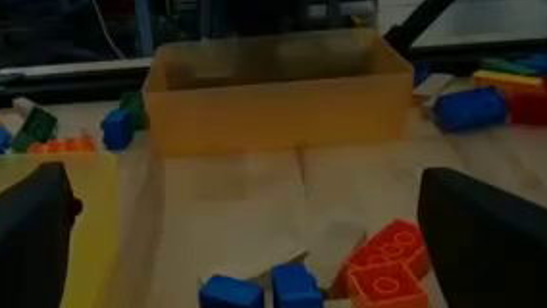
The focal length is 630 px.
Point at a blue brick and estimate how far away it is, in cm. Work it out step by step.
Location: (232, 297)
Edge pixels: (201, 292), (262, 302)
Span in the image = sqrt((262 - 201)^2 + (302 - 292)^2) = 62 px
True span: about 3.4 cm
Depth = focal length * true span / span in the image = 630 * 3.4 / 62 = 34.5 cm
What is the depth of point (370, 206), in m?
0.478
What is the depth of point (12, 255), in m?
0.077
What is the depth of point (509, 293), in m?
0.083
